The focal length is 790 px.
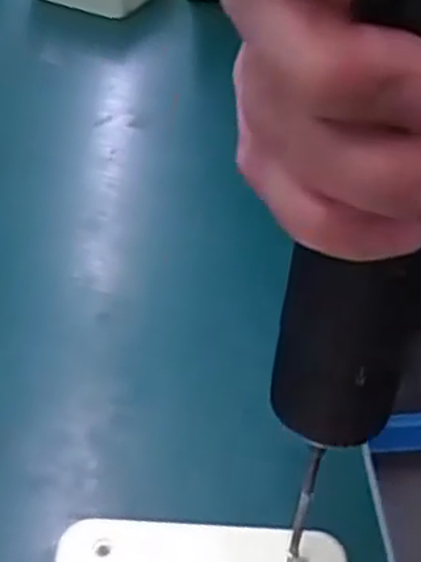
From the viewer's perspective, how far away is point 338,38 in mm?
137

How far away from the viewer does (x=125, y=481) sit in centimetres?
37.8

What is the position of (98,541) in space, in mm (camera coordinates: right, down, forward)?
(-39, 92, 289)

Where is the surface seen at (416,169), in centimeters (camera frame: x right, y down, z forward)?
(3.9, -2.2, 14.9)

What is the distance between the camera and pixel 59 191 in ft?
2.90

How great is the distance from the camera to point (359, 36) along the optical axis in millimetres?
137

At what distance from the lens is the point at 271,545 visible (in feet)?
0.96

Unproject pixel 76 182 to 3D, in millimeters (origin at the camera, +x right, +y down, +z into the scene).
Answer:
(-151, -113, 902)

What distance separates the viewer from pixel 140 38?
0.79 metres

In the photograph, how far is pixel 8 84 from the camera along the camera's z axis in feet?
2.79

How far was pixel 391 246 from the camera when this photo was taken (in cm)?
16.4

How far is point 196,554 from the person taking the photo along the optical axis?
0.29 metres
